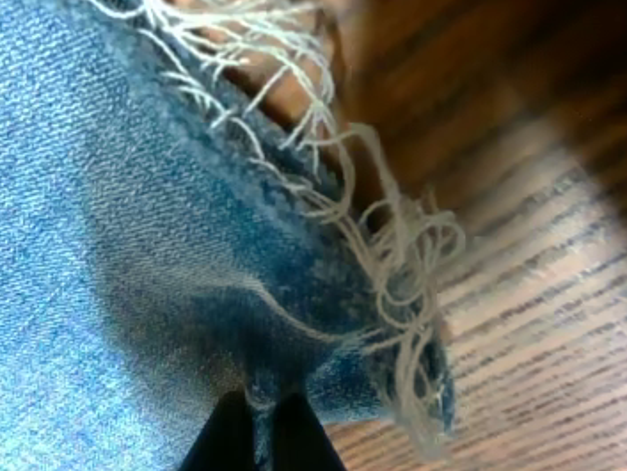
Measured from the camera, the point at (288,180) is 70 mm away.
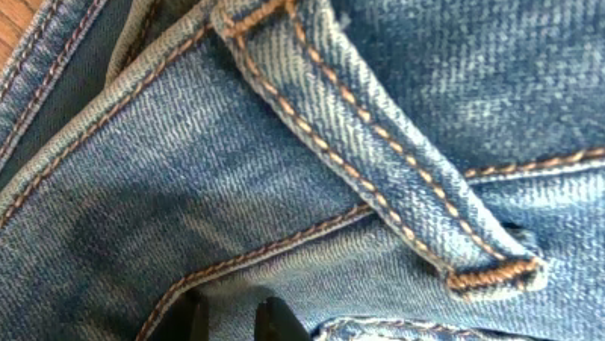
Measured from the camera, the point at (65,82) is 96 mm away.
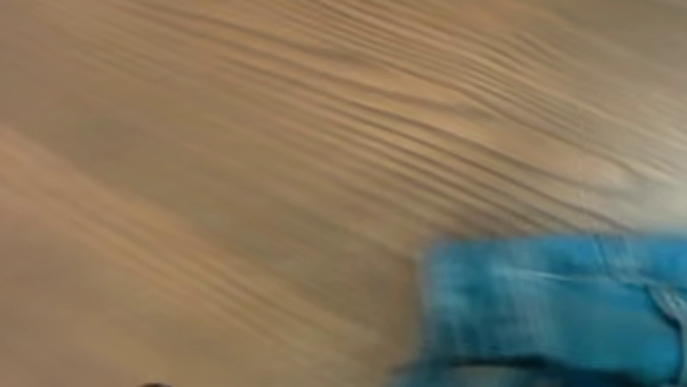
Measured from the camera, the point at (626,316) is 270 mm away.
